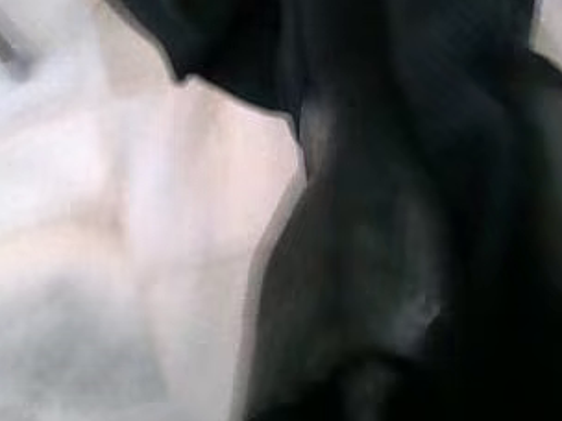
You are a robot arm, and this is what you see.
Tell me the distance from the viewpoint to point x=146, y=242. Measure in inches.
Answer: around 35.6 in
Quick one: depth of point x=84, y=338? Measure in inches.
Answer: around 33.6 in
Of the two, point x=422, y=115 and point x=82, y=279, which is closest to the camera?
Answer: point x=422, y=115
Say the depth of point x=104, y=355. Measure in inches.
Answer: around 33.2 in
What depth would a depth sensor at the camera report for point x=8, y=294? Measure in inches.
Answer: around 34.7 in
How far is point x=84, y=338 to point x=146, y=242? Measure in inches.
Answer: around 4.9 in
